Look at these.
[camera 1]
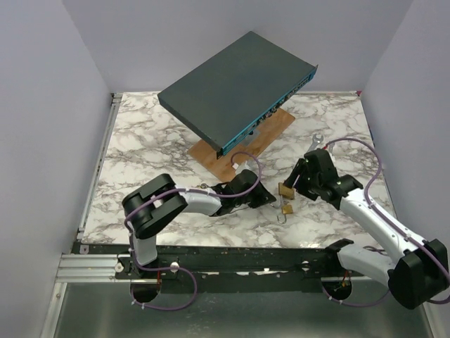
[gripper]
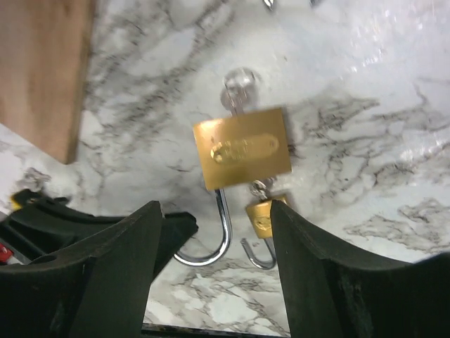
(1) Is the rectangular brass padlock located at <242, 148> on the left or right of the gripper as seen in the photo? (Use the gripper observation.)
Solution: Right
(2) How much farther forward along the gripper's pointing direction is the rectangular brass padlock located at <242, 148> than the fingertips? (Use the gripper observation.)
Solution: 58 millimetres
